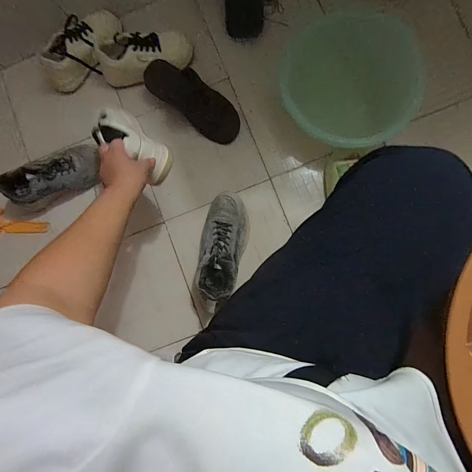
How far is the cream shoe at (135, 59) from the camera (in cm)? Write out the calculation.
Edges: (99, 69), (187, 39)
Physical size across the view ≈ 24.4 cm
Size in the image = √((187 − 99)² + (69 − 39)²) = 93 px
Focal length ≈ 290 px
Distance = focal length × physical size / size in the image = 290 × 24.4 / 93 = 76.1 cm
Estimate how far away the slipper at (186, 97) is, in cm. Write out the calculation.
Edges: (149, 63), (238, 135)
Physical size across the view ≈ 29.1 cm
Size in the image = √((238 − 149)² + (135 − 63)²) = 114 px
Distance = focal length × physical size / size in the image = 290 × 29.1 / 114 = 74.0 cm
